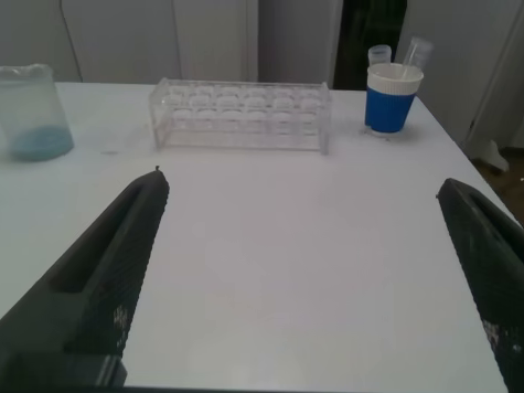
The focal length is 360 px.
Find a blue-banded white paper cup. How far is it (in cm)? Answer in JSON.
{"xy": [394, 78], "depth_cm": 50.5}
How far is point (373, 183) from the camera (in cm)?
44.2
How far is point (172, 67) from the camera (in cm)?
138.5
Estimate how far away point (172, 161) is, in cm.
47.1
